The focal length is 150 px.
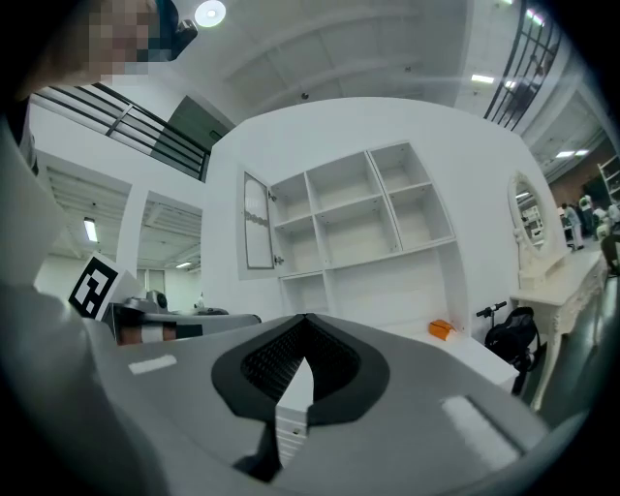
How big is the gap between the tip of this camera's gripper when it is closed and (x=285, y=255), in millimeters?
856

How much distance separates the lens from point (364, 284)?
0.88 m

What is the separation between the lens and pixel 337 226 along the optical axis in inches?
38.76

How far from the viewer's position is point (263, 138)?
1.43m

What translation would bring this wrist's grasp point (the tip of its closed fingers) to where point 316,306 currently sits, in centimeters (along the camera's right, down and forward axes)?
(6.2, 36.6, 86.5)

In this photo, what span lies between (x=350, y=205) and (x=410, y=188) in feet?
1.08

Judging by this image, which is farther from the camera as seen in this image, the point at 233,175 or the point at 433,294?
the point at 233,175

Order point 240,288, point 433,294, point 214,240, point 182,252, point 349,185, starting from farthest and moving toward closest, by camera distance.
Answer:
point 182,252 > point 214,240 > point 240,288 > point 349,185 > point 433,294

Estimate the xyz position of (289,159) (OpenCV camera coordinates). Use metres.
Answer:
(-0.177, -0.800, 1.224)

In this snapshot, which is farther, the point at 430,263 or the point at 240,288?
the point at 240,288

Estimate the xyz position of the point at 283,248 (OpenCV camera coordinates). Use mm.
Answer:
(-164, 14, 948)

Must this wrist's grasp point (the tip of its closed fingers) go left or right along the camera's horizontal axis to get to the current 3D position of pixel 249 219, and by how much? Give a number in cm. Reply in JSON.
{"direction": "left", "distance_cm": 29.1}

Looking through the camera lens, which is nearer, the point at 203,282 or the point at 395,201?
the point at 395,201

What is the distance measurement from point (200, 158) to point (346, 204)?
8.608 ft

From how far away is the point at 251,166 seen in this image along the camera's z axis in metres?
1.41

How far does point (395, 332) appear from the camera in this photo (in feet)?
2.46

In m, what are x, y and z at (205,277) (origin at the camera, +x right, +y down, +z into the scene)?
(-1.189, 0.362, 1.478)

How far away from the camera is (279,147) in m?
1.30

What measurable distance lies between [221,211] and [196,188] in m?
0.71

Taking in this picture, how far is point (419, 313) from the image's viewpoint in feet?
2.36

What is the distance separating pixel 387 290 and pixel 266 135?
6.314 ft

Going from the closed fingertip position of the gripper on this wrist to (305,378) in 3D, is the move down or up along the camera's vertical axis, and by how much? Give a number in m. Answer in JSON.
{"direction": "down", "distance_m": 0.729}

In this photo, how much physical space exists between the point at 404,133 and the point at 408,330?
1.43m

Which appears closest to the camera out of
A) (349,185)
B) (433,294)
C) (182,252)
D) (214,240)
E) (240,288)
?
(433,294)

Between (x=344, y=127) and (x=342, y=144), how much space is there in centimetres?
21.7

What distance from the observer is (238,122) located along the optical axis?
9.020 ft

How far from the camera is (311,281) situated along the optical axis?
101.0 centimetres
